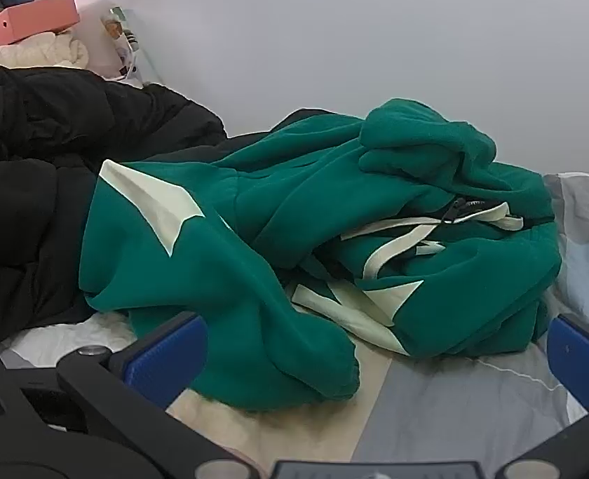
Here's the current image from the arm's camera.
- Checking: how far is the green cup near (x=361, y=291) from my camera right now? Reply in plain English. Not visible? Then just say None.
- None
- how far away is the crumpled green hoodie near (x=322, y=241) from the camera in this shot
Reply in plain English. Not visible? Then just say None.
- About 47.9cm from the camera.
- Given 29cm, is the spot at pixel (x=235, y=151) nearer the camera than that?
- No.
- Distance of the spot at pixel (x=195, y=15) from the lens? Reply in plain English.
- Maybe 177.2cm.
